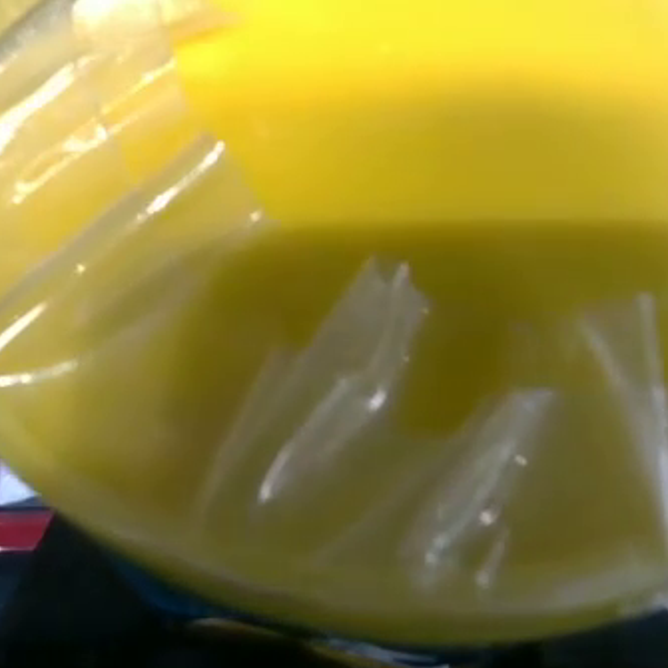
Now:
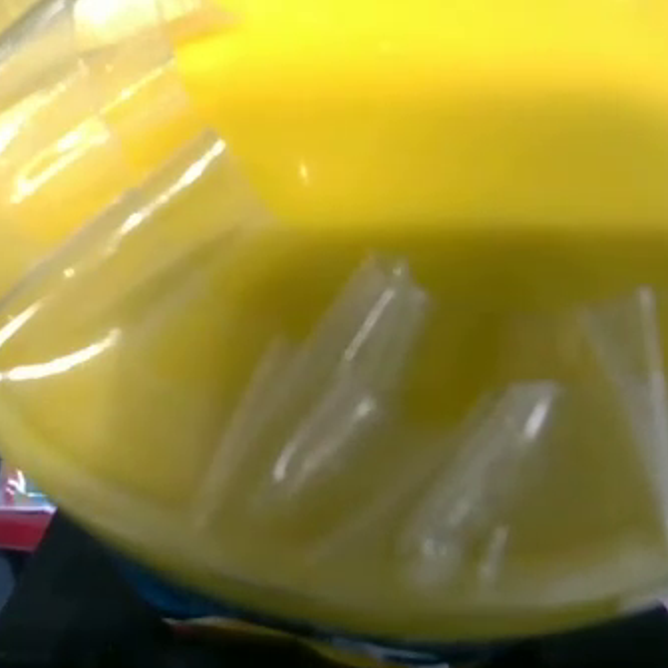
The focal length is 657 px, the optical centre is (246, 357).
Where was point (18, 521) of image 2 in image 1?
out of view
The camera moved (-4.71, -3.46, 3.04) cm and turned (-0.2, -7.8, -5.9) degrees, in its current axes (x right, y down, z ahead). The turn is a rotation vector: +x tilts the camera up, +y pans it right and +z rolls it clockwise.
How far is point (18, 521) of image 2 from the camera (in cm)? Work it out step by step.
In image 1: out of view, so can't triangulate
Depth by eye ≈ 63.3 cm
